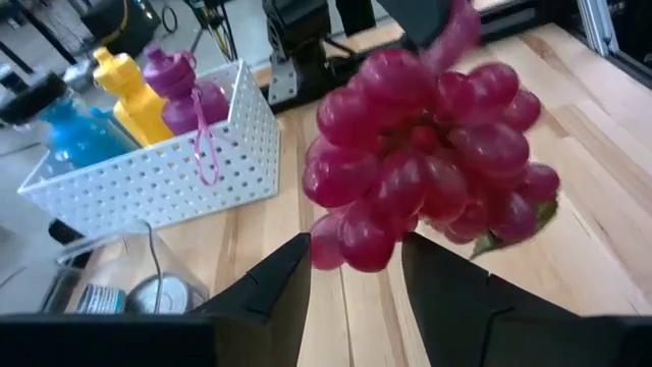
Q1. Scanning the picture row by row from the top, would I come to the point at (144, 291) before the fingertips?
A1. no

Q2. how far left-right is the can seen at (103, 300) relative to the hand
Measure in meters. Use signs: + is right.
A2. -0.227

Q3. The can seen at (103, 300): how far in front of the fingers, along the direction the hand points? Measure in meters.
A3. 0.160

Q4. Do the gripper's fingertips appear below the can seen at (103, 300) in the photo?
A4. no

